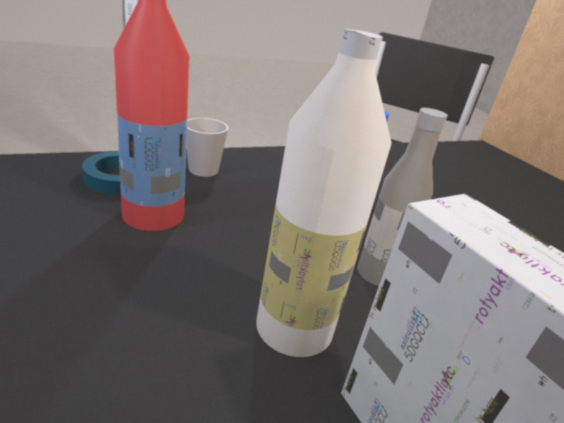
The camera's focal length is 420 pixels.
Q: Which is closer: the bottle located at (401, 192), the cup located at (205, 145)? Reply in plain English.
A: That would be the bottle.
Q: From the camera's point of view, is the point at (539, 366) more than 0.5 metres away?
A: No
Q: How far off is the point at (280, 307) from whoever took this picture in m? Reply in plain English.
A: Close to 0.410 metres.
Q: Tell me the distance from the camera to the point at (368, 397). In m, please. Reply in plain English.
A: Estimated at 0.367 metres.
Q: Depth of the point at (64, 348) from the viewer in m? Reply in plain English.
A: That's 0.401 metres.
